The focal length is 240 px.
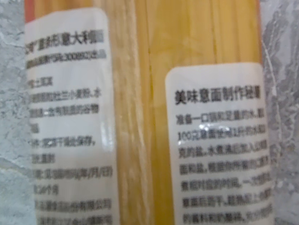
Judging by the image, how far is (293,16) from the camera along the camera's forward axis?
95mm

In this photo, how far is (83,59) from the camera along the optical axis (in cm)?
6.4

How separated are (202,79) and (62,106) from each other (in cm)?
3.8

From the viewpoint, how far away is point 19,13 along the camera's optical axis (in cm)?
10.6

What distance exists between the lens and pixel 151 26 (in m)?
0.065

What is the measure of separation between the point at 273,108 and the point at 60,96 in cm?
8.1

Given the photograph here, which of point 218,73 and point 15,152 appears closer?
point 218,73

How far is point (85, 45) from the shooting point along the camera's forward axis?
64 millimetres

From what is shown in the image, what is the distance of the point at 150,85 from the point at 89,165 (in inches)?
0.99

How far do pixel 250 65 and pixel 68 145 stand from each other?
53 millimetres

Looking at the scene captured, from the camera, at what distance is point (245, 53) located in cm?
6.5

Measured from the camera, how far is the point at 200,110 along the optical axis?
0.208 feet

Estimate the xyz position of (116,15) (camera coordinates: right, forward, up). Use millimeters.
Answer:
(-9, 65, 25)

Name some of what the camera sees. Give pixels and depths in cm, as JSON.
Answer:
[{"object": "flat-lying red-ended bag", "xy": [146, 108], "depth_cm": 6.4}]

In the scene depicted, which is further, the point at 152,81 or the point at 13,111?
the point at 13,111

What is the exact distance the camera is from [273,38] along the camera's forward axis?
9.6 cm

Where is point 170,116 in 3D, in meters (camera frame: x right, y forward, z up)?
(0.006, 0.064, -0.001)
